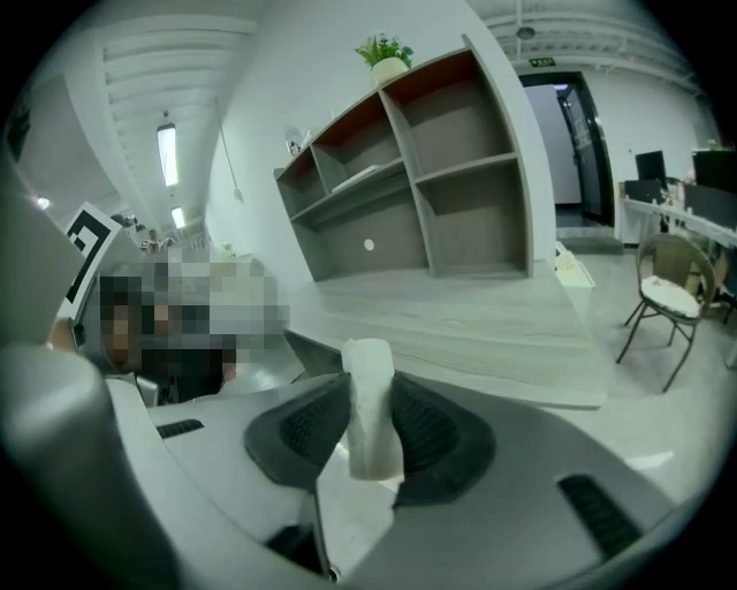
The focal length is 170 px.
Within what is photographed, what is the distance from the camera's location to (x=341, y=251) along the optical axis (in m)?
0.780

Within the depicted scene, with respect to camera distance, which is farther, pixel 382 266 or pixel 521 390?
pixel 382 266

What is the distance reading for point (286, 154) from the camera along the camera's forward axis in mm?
686

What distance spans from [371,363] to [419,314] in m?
0.241

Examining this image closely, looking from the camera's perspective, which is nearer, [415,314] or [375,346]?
[375,346]

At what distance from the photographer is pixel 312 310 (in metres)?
0.518

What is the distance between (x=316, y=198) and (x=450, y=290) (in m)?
0.689

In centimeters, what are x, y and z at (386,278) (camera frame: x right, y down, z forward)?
(4.7, -5.3, 58.2)

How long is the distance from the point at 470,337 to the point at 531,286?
204 millimetres

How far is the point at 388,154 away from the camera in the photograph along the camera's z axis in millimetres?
452

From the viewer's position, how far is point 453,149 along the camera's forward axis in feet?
1.165

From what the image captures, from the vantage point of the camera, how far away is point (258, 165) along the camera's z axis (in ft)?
2.778

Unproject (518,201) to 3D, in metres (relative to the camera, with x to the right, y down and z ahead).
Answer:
(0.364, -0.232, 0.323)

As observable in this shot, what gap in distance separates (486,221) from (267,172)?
1.167m

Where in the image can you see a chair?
[669, 305]

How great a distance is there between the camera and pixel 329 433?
8.5 centimetres

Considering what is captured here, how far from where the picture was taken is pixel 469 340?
0.228 m

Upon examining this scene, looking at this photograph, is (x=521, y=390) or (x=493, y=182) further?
(x=493, y=182)
